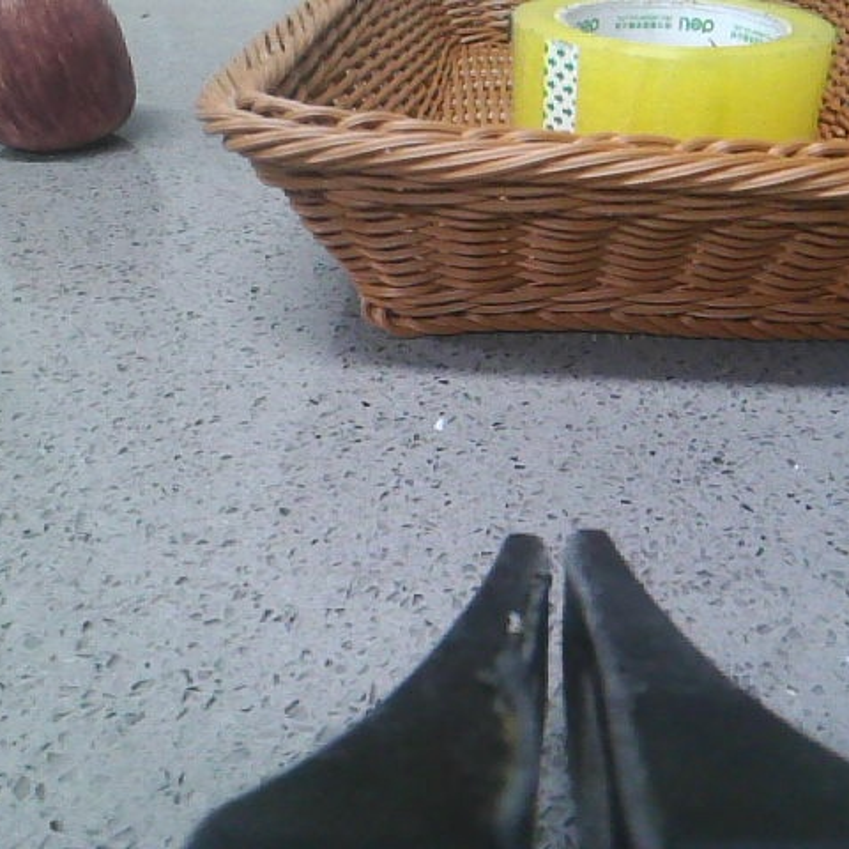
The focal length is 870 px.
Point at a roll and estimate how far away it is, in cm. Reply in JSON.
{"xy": [727, 69], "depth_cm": 26.3}
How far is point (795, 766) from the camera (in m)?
0.06
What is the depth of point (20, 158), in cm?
34.4
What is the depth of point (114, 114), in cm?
35.0
